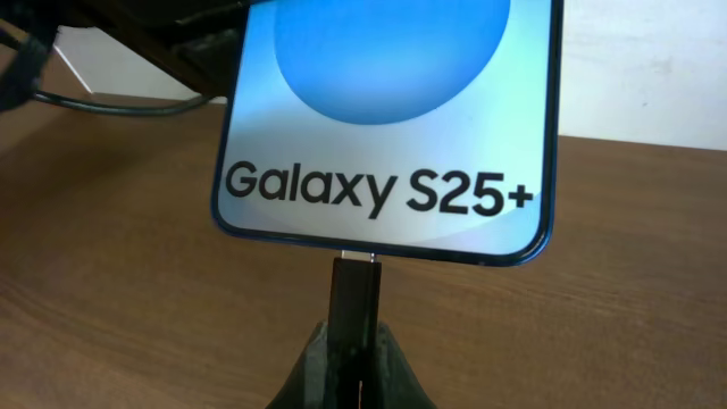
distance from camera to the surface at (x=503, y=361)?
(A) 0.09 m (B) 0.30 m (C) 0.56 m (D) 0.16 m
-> B
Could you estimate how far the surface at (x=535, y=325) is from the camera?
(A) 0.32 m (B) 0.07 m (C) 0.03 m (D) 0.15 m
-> A
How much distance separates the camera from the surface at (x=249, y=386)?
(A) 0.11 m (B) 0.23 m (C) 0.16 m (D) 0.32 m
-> D
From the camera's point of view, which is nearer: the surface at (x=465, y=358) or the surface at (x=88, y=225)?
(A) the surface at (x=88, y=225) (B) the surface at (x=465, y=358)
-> B
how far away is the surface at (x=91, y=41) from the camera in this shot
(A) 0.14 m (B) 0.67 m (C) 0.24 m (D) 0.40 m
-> B
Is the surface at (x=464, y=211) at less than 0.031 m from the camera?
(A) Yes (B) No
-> B
